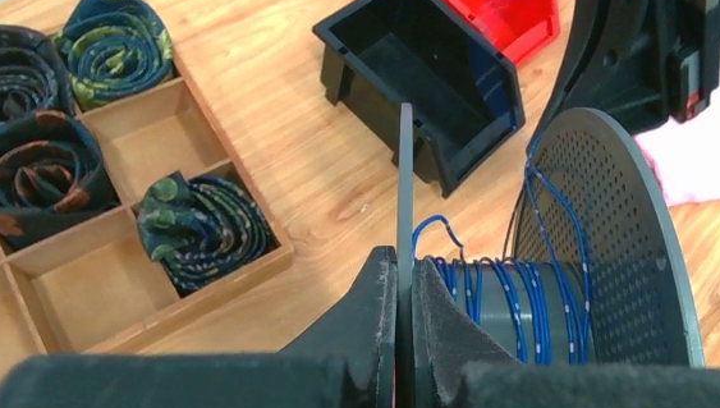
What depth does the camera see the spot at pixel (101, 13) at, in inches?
roughly 18.4 inches
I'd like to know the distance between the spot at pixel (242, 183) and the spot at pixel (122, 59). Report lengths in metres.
roughly 0.153 metres
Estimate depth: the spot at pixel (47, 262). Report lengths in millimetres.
roughly 422 millimetres
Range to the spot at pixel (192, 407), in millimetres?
roughly 33 millimetres
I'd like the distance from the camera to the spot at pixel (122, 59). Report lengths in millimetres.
roughly 475 millimetres
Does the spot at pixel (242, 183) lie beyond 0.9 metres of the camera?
no
